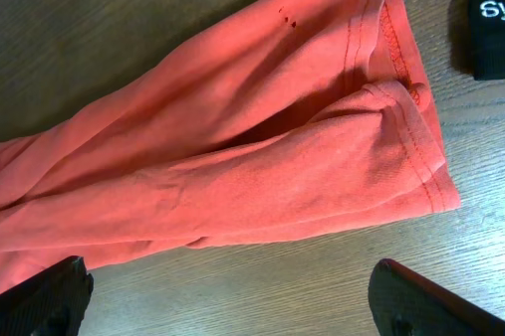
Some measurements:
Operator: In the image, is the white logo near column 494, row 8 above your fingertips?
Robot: Yes
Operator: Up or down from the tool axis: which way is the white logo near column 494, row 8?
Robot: Up
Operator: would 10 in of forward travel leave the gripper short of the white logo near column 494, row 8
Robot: no
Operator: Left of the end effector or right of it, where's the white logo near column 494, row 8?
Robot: Right!
